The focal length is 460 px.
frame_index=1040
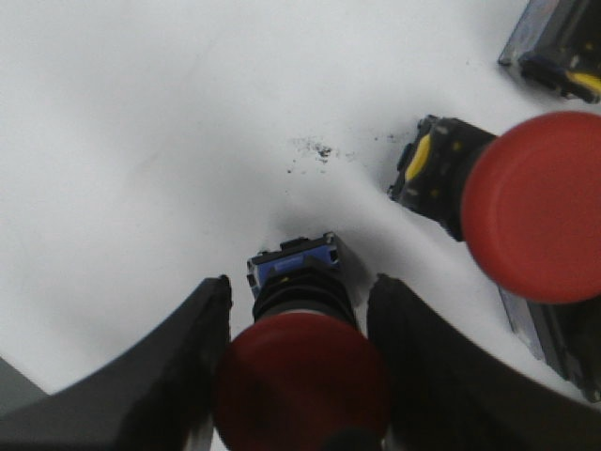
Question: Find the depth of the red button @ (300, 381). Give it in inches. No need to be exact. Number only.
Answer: 4

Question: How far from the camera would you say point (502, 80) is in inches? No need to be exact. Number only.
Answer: 6

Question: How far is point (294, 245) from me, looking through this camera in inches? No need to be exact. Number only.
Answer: 6

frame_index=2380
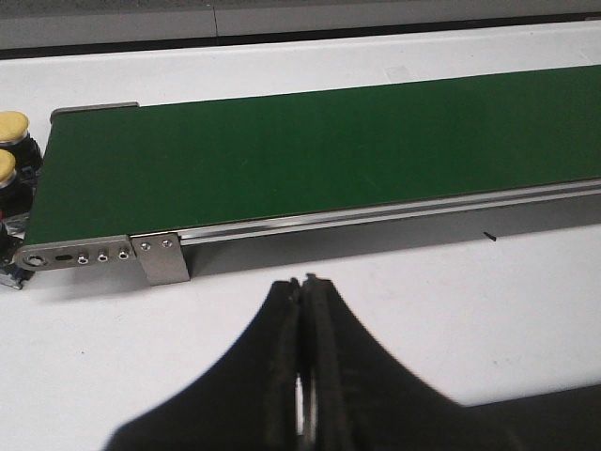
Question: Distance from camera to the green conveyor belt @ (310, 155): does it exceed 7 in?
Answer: Yes

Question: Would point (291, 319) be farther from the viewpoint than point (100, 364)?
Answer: No

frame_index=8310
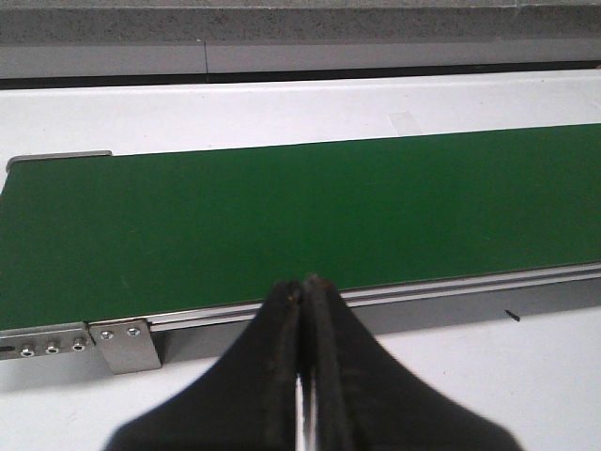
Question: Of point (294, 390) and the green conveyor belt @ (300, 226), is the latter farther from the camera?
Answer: Yes

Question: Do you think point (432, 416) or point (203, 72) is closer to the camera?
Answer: point (432, 416)

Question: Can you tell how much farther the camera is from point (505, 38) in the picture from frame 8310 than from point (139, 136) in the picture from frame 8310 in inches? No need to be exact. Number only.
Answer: 3

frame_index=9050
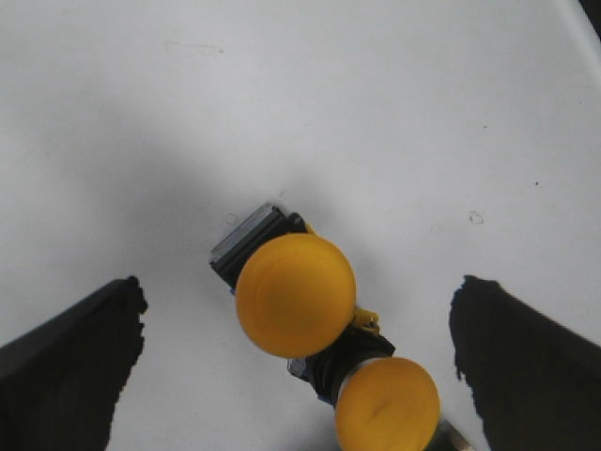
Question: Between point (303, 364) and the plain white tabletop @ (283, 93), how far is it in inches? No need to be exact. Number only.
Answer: 5

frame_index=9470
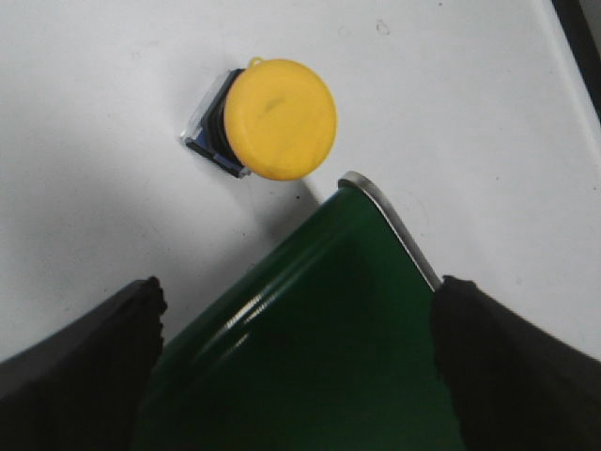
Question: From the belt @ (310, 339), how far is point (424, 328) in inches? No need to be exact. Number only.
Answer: 2

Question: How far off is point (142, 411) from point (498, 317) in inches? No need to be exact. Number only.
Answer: 4

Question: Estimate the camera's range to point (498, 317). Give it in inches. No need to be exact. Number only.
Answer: 4

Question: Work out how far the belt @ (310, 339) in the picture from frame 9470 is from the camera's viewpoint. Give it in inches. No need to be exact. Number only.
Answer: 6

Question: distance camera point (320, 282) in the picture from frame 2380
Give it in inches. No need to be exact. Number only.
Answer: 5

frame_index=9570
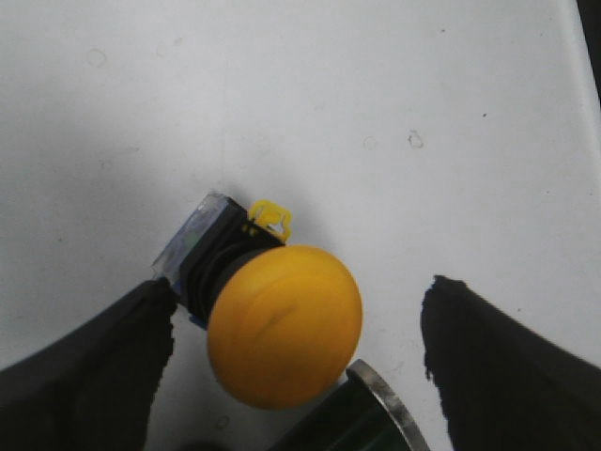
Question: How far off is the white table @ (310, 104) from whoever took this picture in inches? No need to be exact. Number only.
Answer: 7

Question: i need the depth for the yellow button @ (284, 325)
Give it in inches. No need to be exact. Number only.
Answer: 4

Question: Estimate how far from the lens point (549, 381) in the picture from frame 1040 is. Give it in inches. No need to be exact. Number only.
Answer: 7

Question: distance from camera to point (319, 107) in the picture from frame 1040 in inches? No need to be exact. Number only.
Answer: 6

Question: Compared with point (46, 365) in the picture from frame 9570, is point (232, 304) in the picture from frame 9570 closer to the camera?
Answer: No

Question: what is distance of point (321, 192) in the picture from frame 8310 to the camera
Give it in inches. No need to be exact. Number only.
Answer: 14

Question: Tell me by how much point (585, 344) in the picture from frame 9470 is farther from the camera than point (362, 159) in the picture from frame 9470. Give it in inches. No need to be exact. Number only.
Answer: 4

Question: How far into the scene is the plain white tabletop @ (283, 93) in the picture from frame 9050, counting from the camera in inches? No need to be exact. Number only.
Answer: 8

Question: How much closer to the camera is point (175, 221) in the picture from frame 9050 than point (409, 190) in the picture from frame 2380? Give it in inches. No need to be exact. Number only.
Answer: 7

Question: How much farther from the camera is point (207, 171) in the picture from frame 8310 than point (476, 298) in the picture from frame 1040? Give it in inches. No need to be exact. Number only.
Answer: 8

